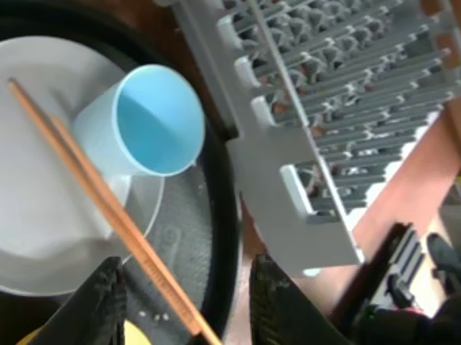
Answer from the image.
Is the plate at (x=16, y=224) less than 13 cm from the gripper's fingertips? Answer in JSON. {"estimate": false}
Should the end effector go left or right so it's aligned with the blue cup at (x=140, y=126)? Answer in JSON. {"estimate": "left"}
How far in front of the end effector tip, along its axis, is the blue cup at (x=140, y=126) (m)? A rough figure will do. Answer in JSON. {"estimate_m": 0.22}
